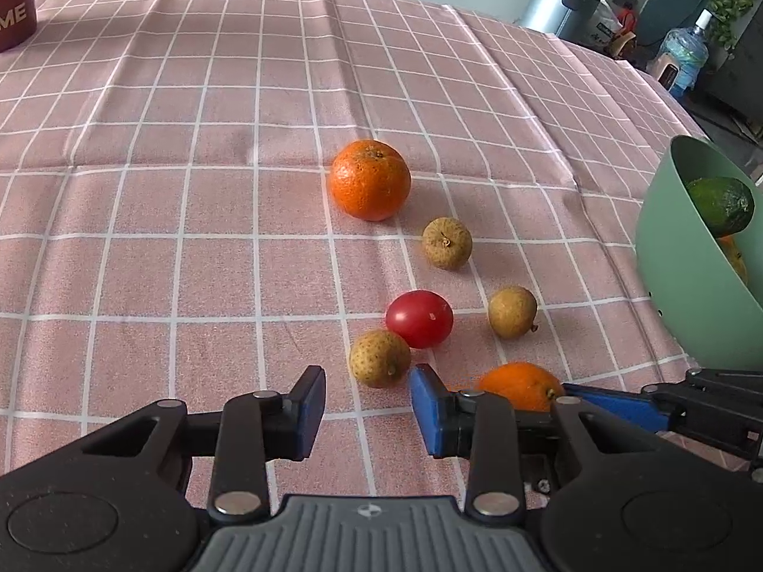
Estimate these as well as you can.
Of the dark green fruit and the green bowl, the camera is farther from the green bowl.
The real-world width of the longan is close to 2.6 centimeters.
